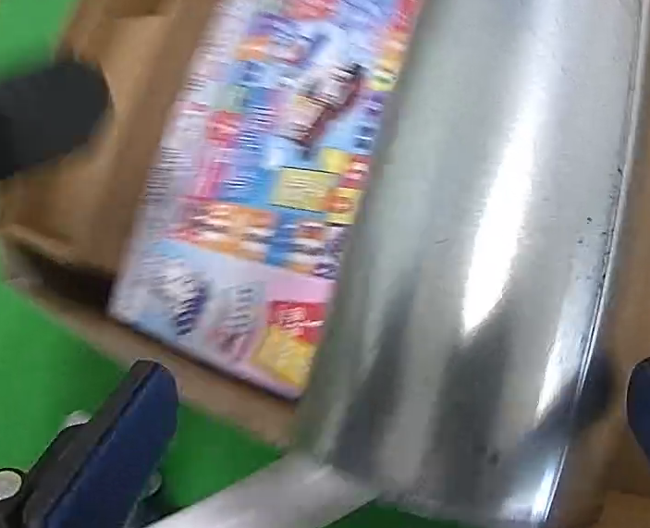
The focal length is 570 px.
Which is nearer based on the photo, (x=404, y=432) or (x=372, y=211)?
(x=404, y=432)

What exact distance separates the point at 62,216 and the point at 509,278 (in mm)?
230

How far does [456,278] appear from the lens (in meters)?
0.123

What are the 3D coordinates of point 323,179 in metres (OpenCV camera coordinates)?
(-0.001, -0.031, 0.211)

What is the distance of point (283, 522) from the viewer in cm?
19.3

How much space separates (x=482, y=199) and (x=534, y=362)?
0.127 feet

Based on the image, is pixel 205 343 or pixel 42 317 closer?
pixel 205 343

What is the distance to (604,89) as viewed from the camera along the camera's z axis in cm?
12.3

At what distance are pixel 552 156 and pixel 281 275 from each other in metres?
0.116

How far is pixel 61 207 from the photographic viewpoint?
0.899ft

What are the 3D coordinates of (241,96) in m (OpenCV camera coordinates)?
(-0.038, -0.074, 0.245)

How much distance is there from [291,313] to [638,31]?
0.480 feet

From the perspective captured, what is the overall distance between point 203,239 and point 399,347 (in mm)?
132

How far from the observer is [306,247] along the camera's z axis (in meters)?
0.207

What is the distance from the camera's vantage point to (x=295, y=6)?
24.1 cm

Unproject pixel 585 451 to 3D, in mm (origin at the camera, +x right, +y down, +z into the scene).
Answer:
(57, 44, 115)

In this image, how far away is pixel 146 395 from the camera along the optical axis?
9.9cm

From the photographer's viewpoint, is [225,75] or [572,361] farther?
[225,75]

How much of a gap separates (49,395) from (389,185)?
30.8cm

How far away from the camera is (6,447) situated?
14.46 inches

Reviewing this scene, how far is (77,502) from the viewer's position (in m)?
0.074

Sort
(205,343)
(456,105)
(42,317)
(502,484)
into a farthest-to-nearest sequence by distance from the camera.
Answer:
(42,317)
(205,343)
(456,105)
(502,484)

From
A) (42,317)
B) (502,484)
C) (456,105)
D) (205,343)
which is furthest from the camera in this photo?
(42,317)
